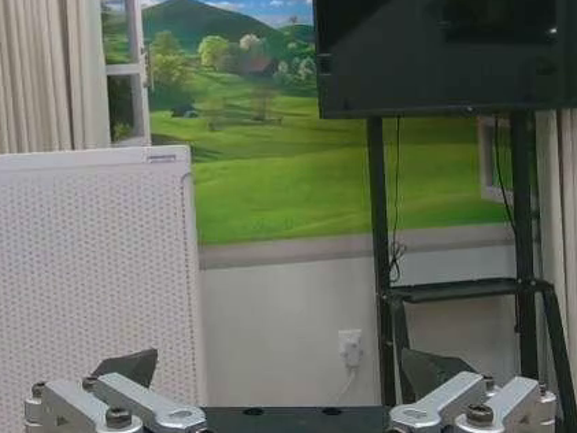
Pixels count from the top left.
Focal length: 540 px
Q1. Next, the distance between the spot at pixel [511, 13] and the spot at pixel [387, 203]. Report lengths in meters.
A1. 0.71

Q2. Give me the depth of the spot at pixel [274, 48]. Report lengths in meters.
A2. 1.88

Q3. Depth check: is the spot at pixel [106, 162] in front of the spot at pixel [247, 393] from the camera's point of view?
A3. yes

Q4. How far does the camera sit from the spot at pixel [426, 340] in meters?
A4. 1.97

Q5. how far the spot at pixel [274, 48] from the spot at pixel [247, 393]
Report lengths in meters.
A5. 1.20

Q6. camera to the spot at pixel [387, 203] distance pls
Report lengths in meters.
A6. 1.94

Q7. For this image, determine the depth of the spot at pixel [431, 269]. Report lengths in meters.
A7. 1.97

